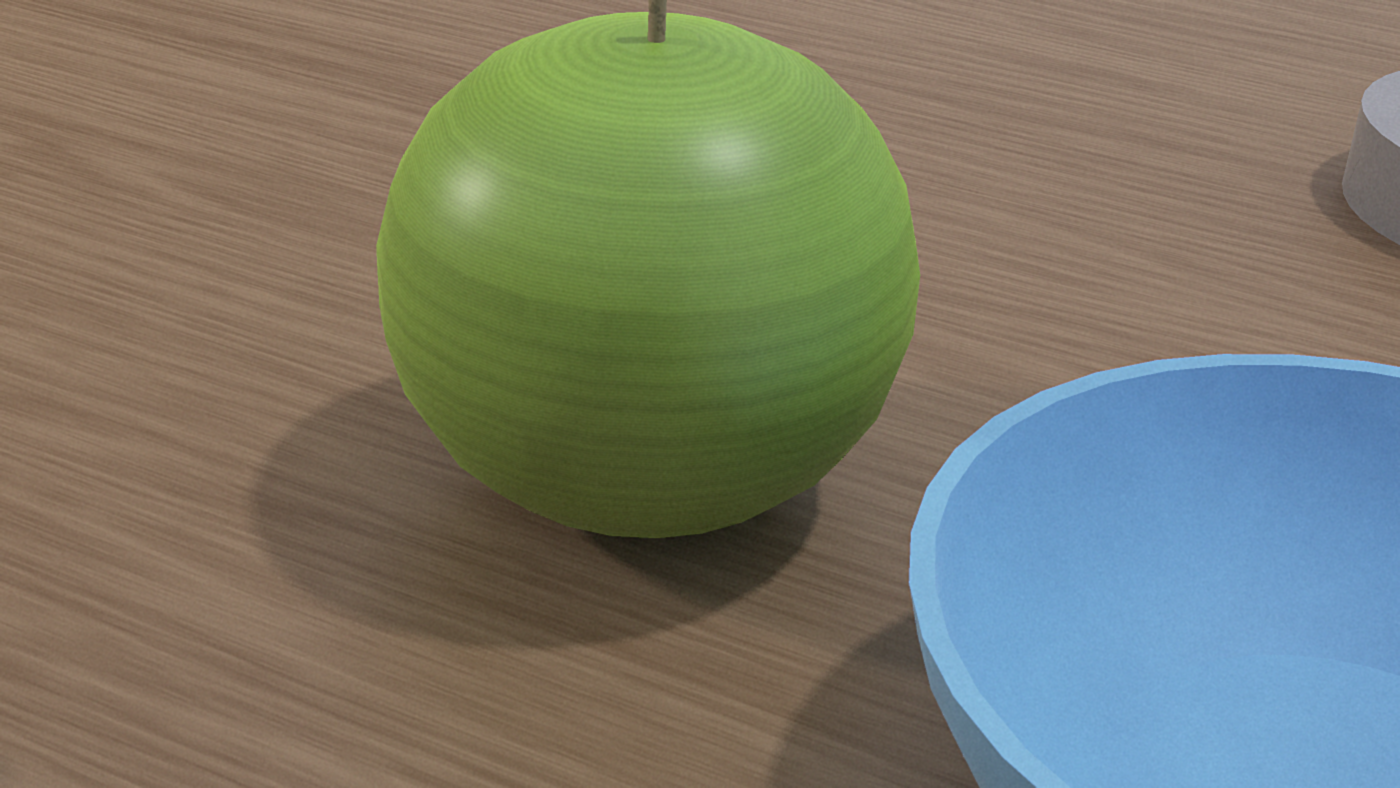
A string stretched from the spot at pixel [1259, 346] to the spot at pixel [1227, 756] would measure 12.0cm.
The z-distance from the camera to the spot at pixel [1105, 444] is 27.1cm.
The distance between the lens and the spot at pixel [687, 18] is 28.2cm.
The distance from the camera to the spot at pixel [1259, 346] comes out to 35.3cm.
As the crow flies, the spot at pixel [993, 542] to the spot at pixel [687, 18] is 8.9cm.
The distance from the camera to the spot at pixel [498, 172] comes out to 25.7cm.
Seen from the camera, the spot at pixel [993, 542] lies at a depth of 25.6cm.
